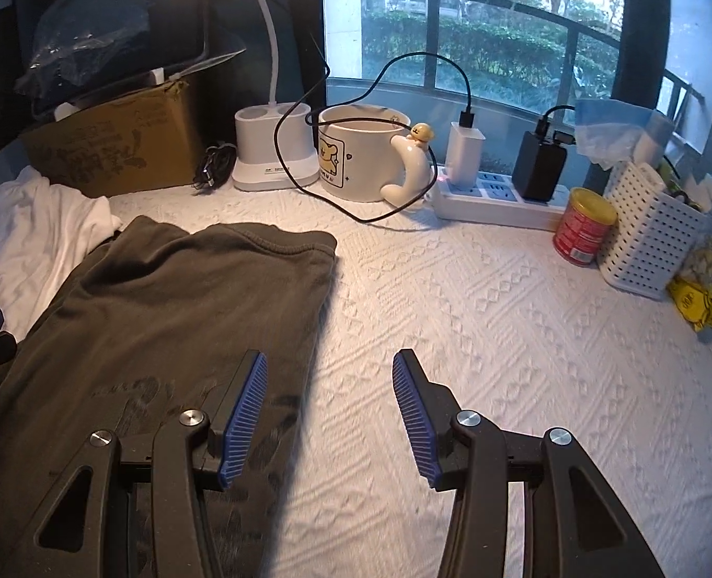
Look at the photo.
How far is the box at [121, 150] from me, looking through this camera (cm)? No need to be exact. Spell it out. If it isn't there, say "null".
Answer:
twenty-eight centimetres
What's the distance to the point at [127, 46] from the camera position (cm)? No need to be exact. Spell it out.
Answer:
twenty centimetres
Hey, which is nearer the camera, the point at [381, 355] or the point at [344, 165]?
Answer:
the point at [381, 355]
